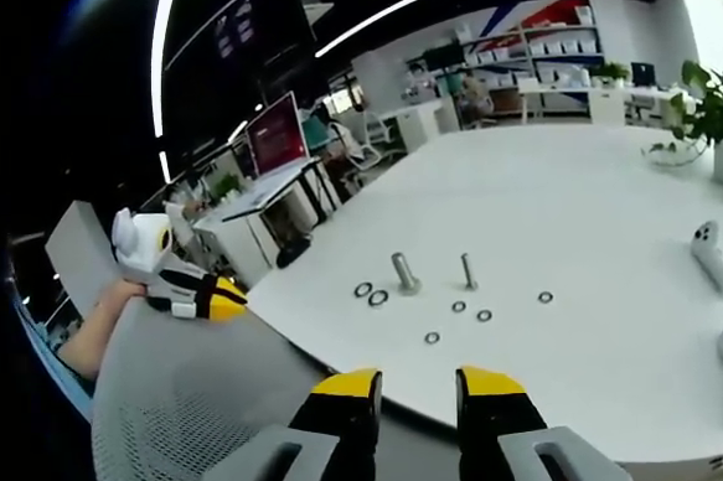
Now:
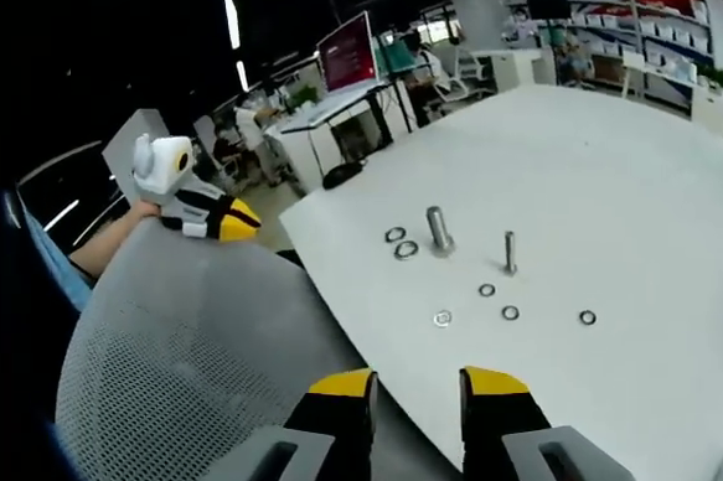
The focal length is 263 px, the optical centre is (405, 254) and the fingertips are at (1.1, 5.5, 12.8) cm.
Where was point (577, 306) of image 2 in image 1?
[535, 292]
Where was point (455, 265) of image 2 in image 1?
[425, 297]
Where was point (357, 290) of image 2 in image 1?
[345, 341]
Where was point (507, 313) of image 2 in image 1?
[482, 316]
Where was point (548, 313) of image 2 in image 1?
[514, 306]
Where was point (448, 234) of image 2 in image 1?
[412, 276]
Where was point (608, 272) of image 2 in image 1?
[550, 261]
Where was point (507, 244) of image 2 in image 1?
[465, 264]
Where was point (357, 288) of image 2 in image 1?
[344, 340]
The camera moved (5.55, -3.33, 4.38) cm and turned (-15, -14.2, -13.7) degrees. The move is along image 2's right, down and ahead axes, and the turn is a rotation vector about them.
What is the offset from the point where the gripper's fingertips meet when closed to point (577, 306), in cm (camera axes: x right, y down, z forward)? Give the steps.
Same point in image 1: (535, 292)
Lens distortion: too large to triangulate
Estimated depth ≈ 23.2 cm
Right of the camera ≈ 18.1 cm
Down from the camera ≈ 5.6 cm
From the fingertips = (right, down, depth) - fingertips = (18.1, 5.6, 23.2) - (1.1, 5.5, 12.8) = (17.0, 0.1, 10.4) cm
Would closing now pinch that exact spot? no
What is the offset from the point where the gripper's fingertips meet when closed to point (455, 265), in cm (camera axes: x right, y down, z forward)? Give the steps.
Same point in image 1: (425, 297)
Lens distortion: small
Without the rotation = (425, 297) rotated by (15, 14.2, 13.7) degrees = (489, 240)
Parallax in x = 489 - 455 = 34 px
Pixels from centre = 489 - 405 = 84 px
Depth = (focal length * move right - pixels from centre * move ahead) / parallax = (263 * 5.55 - 84 * 4.38) / 34 = (1459.65 - 367.92) / 34 = 1091.73 / 34 = 32.1 cm
Right of the camera = (x - centre x) * depth / focal length = (455 - 405) * 32.1 / 263 = 6.1 cm
Down from the camera = (y - centre y) * depth / focal length = (265 - 254) * 32.1 / 263 = 1.3 cm
From the fingertips = (right, down, depth) - fingertips = (6.1, 1.3, 32.1) - (1.1, 5.5, 12.8) = (5.0, -4.2, 19.3) cm
Would closing now pinch that exact spot? no
